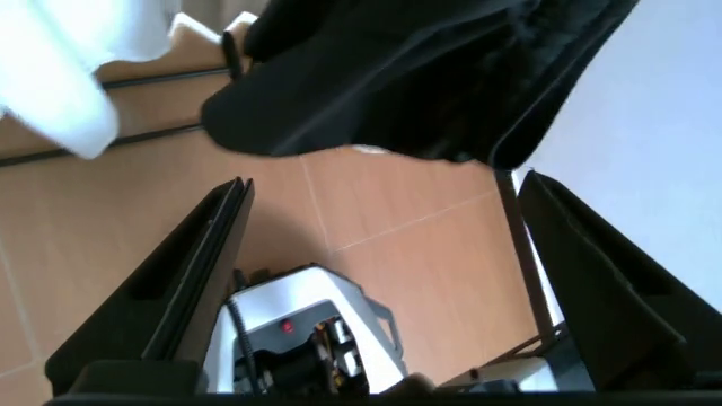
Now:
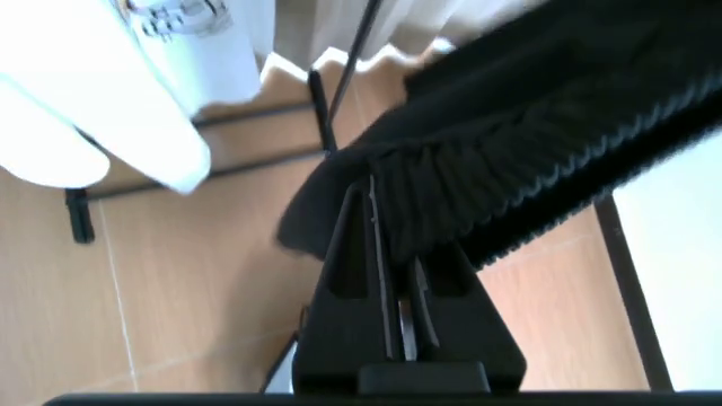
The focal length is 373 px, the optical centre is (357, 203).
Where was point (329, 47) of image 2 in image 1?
[244, 12]
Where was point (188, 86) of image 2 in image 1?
[90, 41]
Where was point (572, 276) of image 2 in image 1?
[475, 230]
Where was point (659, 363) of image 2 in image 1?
[541, 297]
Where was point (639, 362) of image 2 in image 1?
[526, 299]
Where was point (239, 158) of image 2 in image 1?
[149, 124]
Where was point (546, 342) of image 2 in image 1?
[454, 288]
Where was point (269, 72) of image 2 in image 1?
[177, 32]
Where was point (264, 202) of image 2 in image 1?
[180, 170]
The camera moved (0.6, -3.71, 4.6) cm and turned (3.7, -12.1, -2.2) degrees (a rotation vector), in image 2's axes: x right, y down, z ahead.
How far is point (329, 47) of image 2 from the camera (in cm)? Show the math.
Match in image 1: (244, 12)
Lens distortion: small
With the camera's turn undone = (244, 12) rotated by (-3.7, 12.1, 2.2) degrees = (334, 45)
Parallax in x = 334 - 329 = 5 px, too small to triangulate
Depth ≈ 122.3 cm
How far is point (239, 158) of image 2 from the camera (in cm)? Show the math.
Match in image 1: (149, 124)
Lens distortion: small
With the camera's turn undone = (149, 124) rotated by (-3.7, 12.1, 2.2) degrees = (247, 149)
Parallax in y = 149 - 158 = -9 px, too small to triangulate
Depth ≈ 117.9 cm
